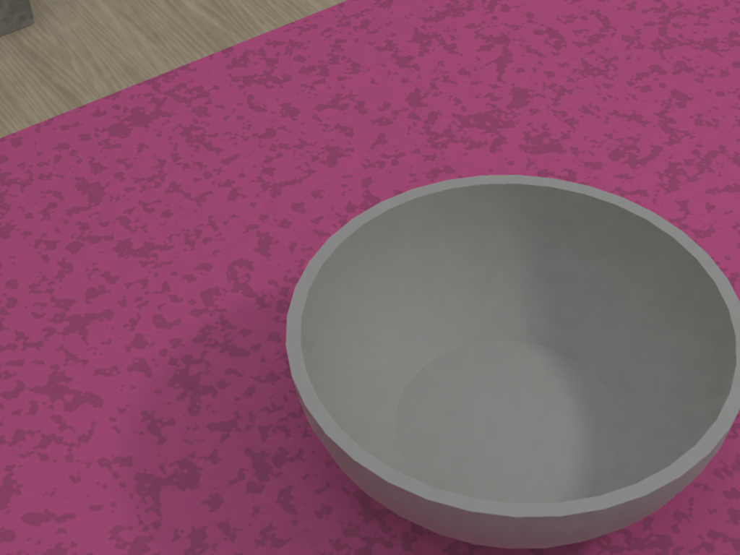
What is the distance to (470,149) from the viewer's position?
0.386m

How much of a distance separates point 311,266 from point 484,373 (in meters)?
0.050

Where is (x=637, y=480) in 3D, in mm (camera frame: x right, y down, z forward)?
(56, 42, 295)

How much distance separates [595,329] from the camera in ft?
1.067

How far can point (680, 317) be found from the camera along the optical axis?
12.22 inches

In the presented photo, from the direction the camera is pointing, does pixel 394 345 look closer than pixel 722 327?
No

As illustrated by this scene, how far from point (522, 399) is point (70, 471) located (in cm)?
10.1

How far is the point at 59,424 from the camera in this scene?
1.048 ft

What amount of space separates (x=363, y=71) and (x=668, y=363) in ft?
0.473

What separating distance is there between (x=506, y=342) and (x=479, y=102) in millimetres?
95

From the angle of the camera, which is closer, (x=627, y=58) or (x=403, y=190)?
(x=403, y=190)

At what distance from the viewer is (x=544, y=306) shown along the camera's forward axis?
0.330 m

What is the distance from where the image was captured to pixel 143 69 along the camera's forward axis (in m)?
1.795

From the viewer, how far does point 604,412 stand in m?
0.315

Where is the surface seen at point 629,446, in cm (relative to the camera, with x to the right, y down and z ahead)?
(5.6, 3.7, 30.6)

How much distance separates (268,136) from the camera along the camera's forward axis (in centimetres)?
39.1

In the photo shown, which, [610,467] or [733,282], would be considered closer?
[610,467]
